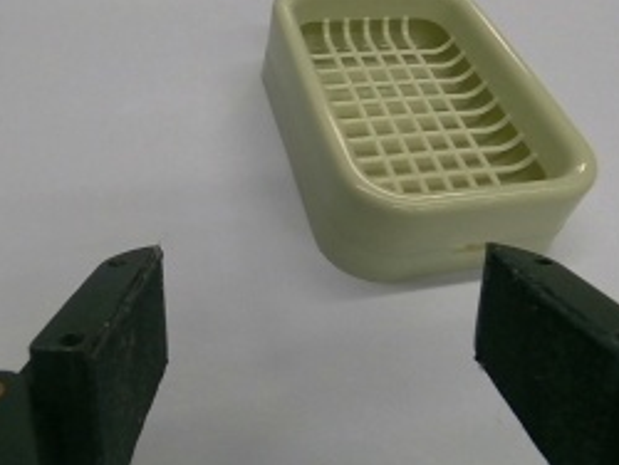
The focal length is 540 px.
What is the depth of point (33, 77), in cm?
21.2
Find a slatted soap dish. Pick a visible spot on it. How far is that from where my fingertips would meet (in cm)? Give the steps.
Where the fingertips would meet: pixel (313, 288), depth ≈ 11.4 cm
Slatted soap dish: pixel (444, 159), depth ≈ 18.4 cm
Ahead = object depth - fingertip depth = 18.4 - 11.4 = 7.0 cm
Right of the fingertips ≈ 5.1 cm
Down from the fingertips ≈ -3.9 cm
Total distance = sqrt(ahead^2 + right^2 + down^2) = sqrt(7.0^2 + 5.1^2 + (-3.9)^2) = 9.5 cm
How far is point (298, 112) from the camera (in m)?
0.18
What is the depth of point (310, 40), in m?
0.22
